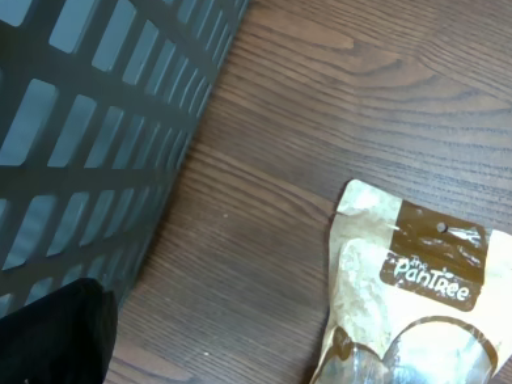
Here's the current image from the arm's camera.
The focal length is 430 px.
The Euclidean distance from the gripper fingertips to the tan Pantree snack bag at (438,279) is 22.9 cm.
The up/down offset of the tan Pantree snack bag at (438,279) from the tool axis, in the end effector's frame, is 13.9 cm down.
